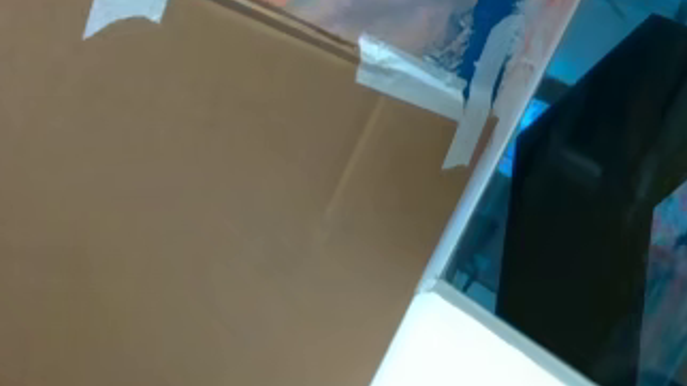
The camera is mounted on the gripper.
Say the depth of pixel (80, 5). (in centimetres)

About 46.8 centimetres.

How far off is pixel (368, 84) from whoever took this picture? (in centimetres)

Close to 66.5 centimetres.

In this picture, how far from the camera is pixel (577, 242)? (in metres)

Roughly 0.799 metres from the viewpoint.

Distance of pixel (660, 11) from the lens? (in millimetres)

Approximately 768 millimetres.

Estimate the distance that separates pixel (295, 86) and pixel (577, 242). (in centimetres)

roughly 40.0 centimetres

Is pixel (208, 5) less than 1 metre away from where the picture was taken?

Yes

